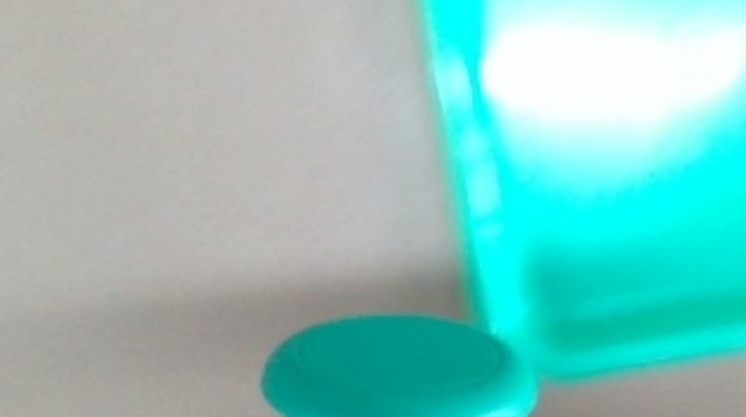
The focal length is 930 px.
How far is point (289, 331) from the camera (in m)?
0.368
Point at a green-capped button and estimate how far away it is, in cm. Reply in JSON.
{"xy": [396, 391], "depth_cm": 13.0}
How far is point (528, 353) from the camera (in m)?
0.342
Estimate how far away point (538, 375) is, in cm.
34.3
